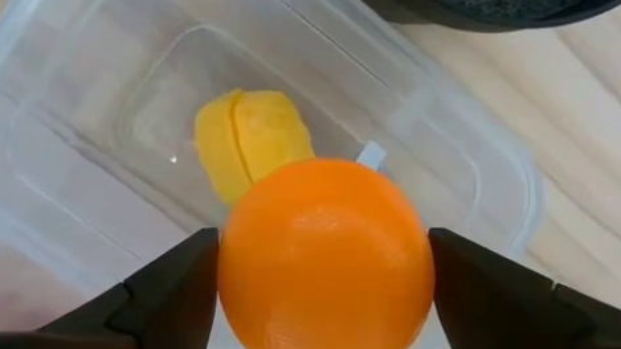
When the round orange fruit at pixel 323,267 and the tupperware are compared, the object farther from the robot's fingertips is the tupperware.
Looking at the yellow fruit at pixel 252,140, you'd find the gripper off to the right in this shot.
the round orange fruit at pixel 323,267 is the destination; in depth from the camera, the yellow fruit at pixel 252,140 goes closer
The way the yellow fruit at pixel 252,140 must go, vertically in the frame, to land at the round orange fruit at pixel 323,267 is down.
